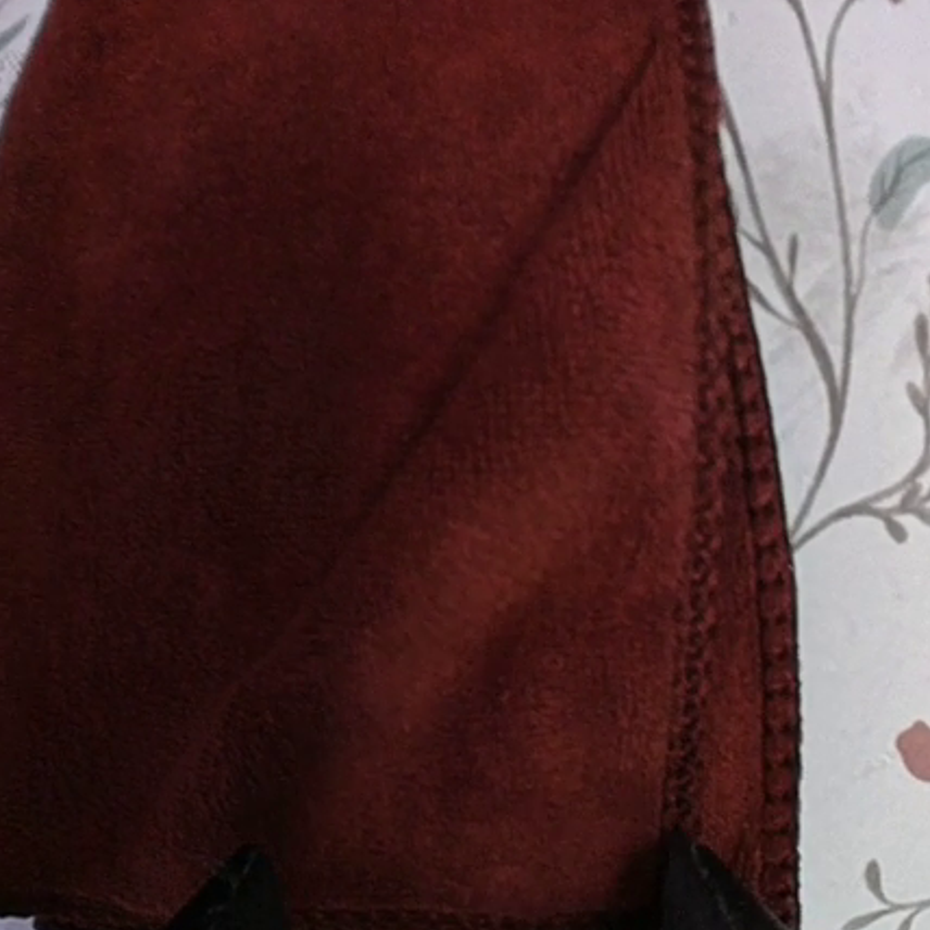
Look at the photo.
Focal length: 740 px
Say the move that gets the fingers lined up with the red towel near (x=363, y=553). I need it in centimeters.
left: 1.6 cm and up: 3.7 cm

How far ahead of the fingertips, along the approach axis, is the red towel near (x=363, y=553)? I need it in centimeters.
roughly 2.8 cm

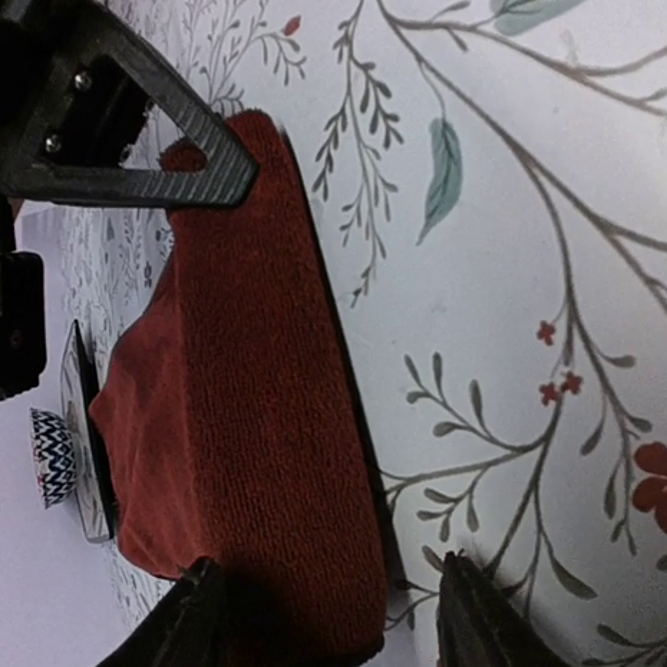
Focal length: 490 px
Say the move that gets the fingers lined up with the red towel near (x=223, y=410). I need it in centimeters.
left: 2.7 cm and up: 1.9 cm

How far ahead of the fingertips, along the approach axis, is the red towel near (x=223, y=410)? I need it in centimeters.
roughly 3.5 cm

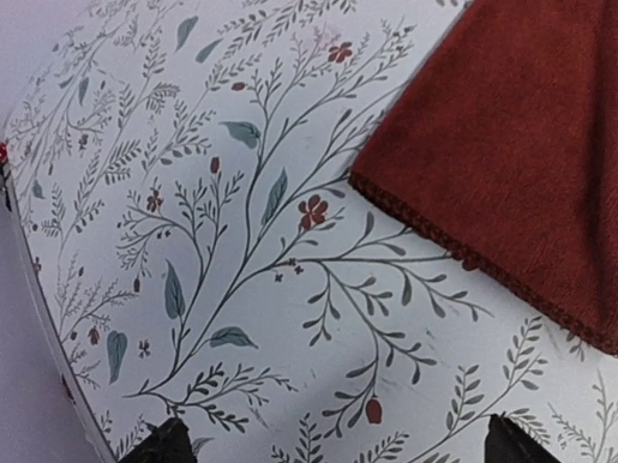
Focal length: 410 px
Say the move that gets the fingers lined up with the red towel near (x=547, y=146). I need it in centimeters.
right: 8.7 cm and up: 5.5 cm

How far ahead of the fingertips, along the approach axis, is the red towel near (x=547, y=146)? I need it in centimeters.
roughly 9.2 cm

